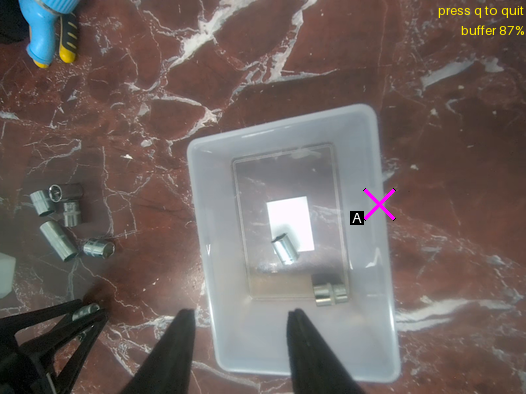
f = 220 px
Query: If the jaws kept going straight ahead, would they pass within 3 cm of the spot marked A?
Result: no
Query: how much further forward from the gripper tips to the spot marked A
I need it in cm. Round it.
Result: ~4 cm
